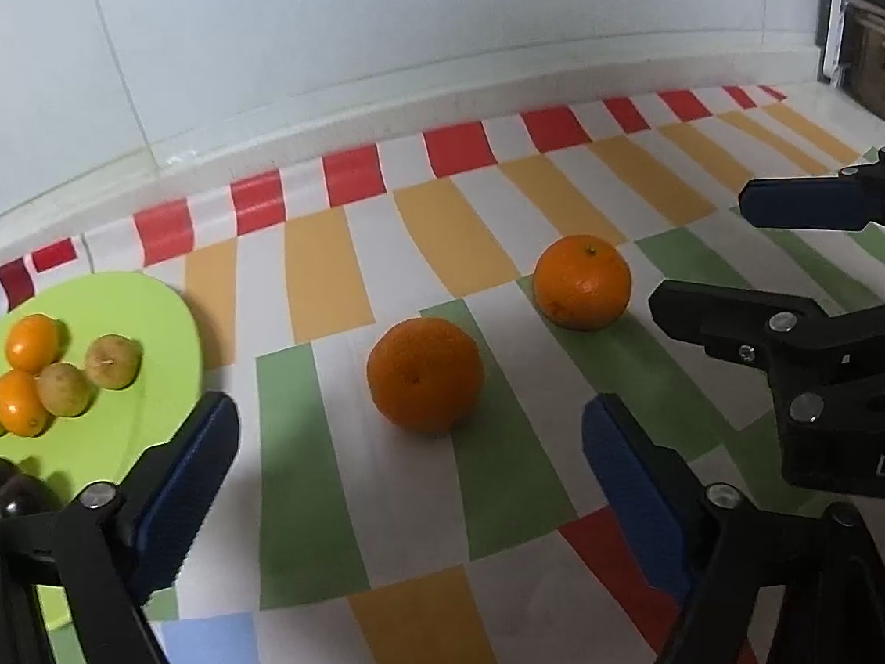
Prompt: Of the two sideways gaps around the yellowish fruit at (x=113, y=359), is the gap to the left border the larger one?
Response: no

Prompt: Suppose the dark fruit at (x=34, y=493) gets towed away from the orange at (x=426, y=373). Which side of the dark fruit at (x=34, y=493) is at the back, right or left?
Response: right

